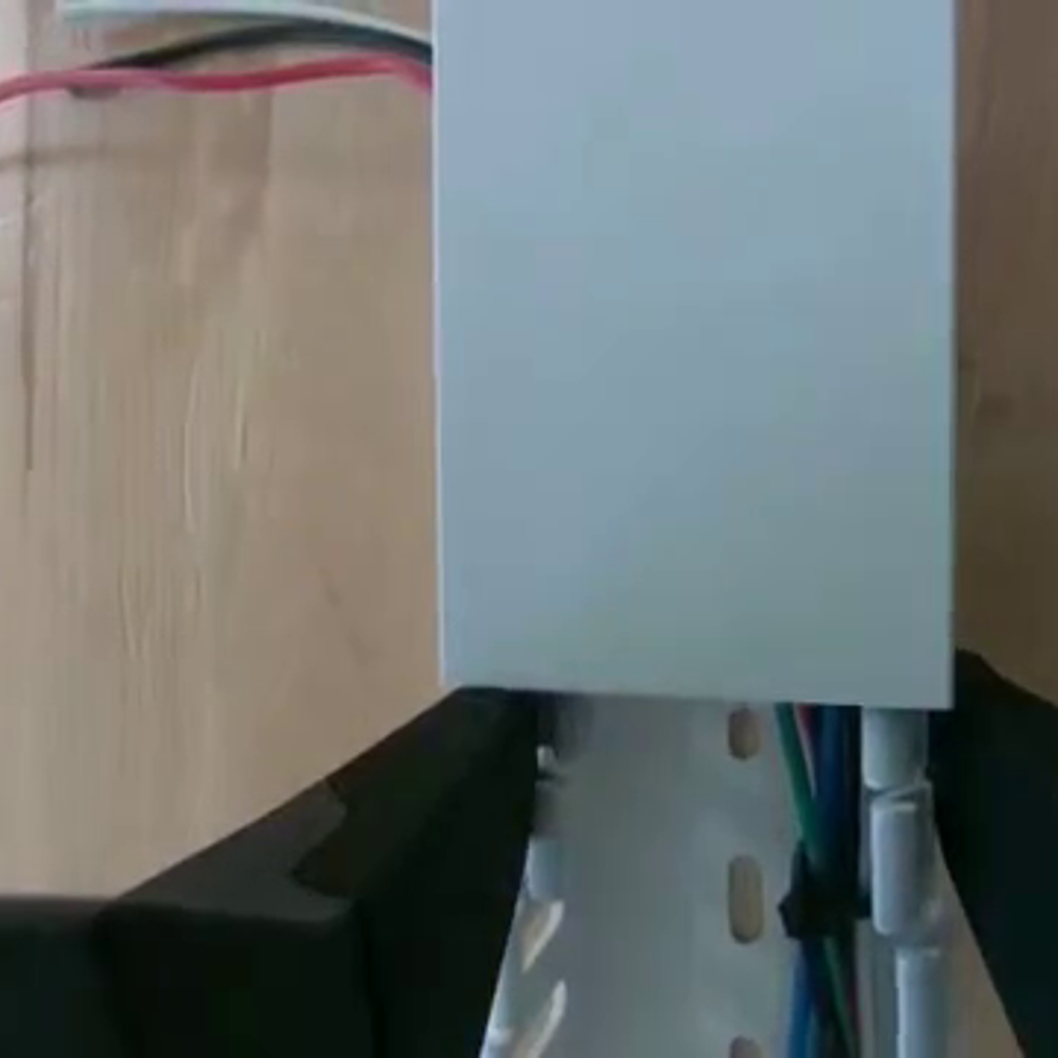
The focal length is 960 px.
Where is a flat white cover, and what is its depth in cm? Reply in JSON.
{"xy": [692, 351], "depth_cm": 8.8}
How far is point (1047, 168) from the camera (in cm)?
12.4
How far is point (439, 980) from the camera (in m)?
0.071
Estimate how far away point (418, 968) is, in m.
0.067
